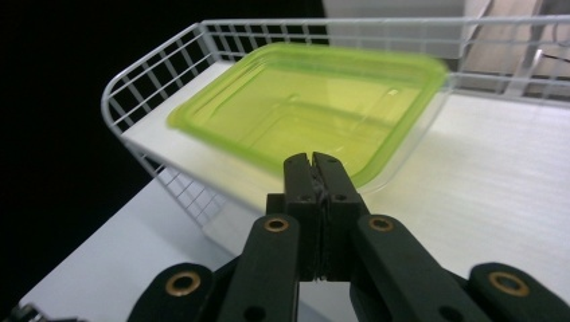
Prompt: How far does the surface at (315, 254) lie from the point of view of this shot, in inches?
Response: about 3.2 in

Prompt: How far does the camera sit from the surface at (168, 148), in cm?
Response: about 26.9 cm

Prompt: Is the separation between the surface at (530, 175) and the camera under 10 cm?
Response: no

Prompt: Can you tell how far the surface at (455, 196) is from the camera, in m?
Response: about 0.157 m

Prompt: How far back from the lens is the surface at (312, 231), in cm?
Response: about 7.9 cm

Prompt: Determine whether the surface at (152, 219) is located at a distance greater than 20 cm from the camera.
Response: yes

